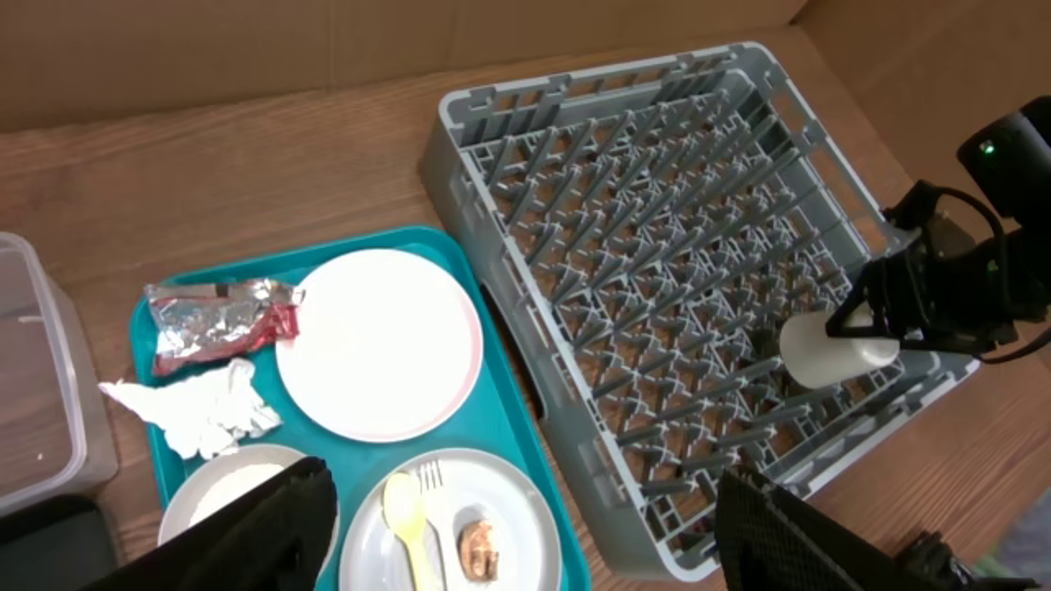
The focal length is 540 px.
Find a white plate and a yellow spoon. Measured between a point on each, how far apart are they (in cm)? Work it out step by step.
White plate: pixel (381, 360), depth ≈ 50.4 cm
Yellow spoon: pixel (403, 499), depth ≈ 45.4 cm
Offset in the image plane ≈ 11.8 cm
Depth offset = 50.4 - 45.4 = 5.0 cm
Distance = √(offset in the image plane² + depth offset²) = √(11.8² + 5.0²) = 12.8 cm
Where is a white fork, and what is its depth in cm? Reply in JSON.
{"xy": [432, 478], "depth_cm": 47.3}
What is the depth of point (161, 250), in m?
0.489
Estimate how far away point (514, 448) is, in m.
0.515
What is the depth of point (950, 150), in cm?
82.1
